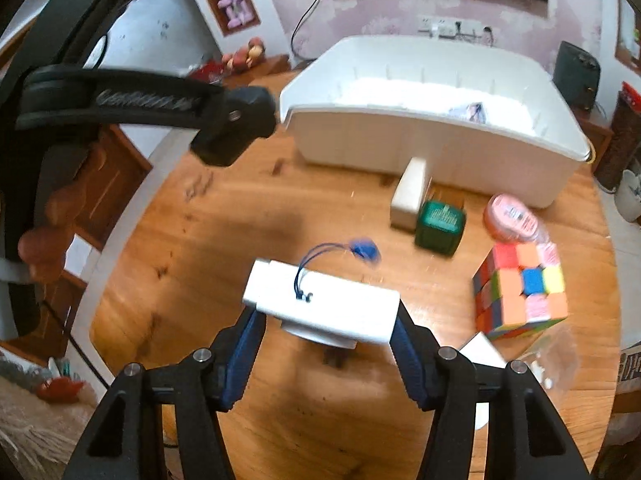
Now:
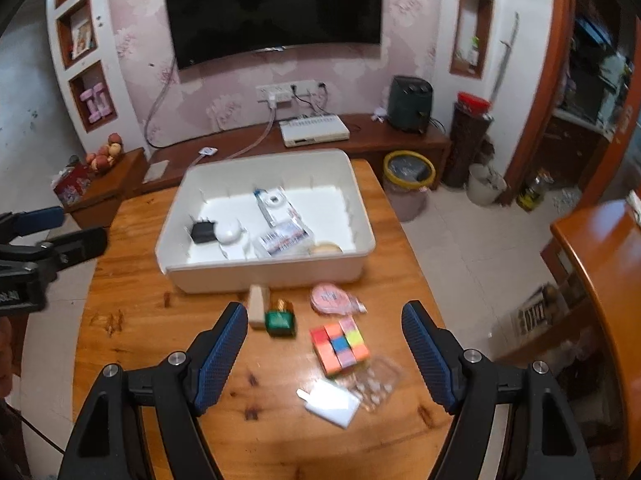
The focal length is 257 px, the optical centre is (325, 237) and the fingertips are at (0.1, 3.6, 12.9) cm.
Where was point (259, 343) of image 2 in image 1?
[394, 248]
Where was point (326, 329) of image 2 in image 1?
[516, 251]
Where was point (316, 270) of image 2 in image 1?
[507, 166]
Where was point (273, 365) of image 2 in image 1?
[405, 290]
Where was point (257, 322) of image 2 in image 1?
[406, 210]
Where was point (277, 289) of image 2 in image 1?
[441, 184]
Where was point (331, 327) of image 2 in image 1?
[524, 251]
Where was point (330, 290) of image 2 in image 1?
[517, 207]
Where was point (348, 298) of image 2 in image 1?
[536, 227]
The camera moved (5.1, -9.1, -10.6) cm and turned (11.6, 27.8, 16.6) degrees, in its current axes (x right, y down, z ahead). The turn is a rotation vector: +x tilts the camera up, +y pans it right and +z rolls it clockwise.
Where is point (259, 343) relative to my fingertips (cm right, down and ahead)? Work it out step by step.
In image 1: (394, 248)
Lens distortion: too large to triangulate
Depth by eye ≈ 31.7 cm
Right of the camera ≈ -8.9 cm
Down from the camera ≈ 14.3 cm
From the fingertips = (right, down, depth) - fingertips = (-8.9, 14.3, 31.7) - (0.1, 3.6, 12.9) = (-9.0, 10.7, 18.8) cm
If I closed now, would that point be between the fingertips? no
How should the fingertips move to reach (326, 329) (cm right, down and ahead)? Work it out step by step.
In image 1: (516, 251)
Lens distortion: too large to triangulate
Depth by eye ≈ 27.9 cm
Right of the camera ≈ 0.1 cm
Down from the camera ≈ 10.5 cm
From the fingertips = (right, down, depth) - fingertips = (0.1, 10.5, 27.9) - (0.1, 3.6, 12.9) = (0.0, 6.9, 15.0) cm
If I closed now, would that point be between the fingertips? no
